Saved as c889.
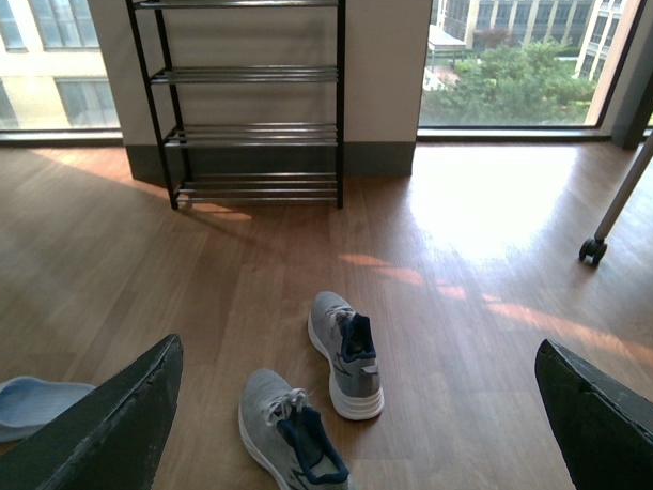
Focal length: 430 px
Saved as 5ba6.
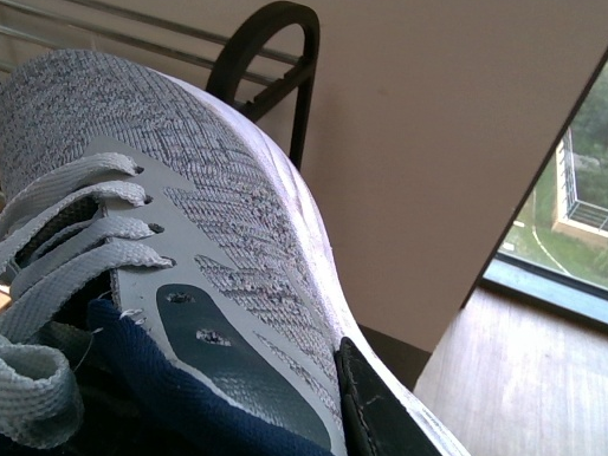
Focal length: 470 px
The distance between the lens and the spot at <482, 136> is 425 mm.
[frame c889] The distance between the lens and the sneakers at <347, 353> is 641 mm.
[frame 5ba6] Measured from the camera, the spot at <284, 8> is 308 mm away.
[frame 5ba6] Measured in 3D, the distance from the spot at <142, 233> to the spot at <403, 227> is 440 mm.
